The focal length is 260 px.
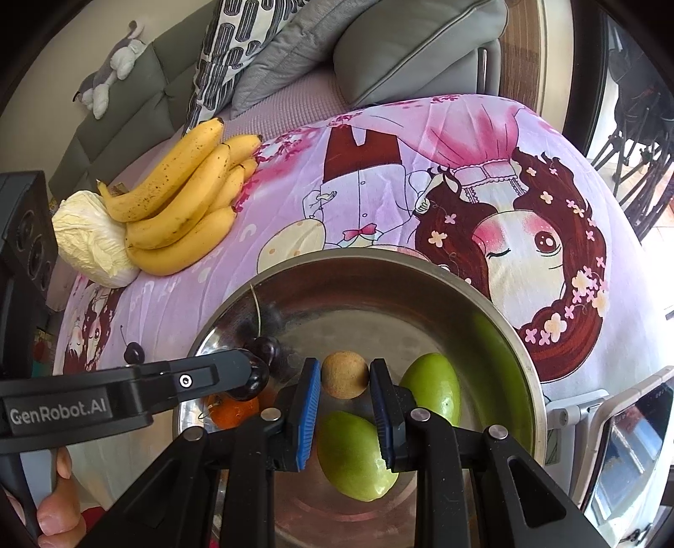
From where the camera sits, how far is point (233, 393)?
0.413ft

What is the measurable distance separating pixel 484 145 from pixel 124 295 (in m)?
0.510

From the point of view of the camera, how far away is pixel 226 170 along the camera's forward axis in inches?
9.17

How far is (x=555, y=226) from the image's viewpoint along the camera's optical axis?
0.143 metres

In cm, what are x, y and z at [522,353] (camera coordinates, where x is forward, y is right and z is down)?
(10.5, 9.0, 2.8)

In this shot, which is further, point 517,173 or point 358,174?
point 358,174

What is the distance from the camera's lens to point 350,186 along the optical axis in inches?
8.91

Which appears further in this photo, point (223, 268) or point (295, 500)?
point (223, 268)

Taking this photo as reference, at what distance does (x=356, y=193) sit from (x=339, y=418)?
184mm

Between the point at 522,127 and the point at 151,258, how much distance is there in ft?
1.519

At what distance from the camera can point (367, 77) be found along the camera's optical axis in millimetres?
267

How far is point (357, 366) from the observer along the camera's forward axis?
4.69 inches

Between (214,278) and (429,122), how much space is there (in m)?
0.288

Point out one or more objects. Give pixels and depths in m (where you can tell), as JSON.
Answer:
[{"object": "small tan round fruit", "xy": [344, 375], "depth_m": 0.117}, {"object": "steel bowl", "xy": [484, 334], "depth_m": 0.122}, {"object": "cabbage", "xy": [92, 240]}]

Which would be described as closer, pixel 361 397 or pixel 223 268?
pixel 361 397

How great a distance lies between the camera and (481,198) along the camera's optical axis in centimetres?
17.5

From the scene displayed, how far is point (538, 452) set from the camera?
0.266 ft

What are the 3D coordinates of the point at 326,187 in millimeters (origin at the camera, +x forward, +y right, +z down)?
(235, -15, -107)
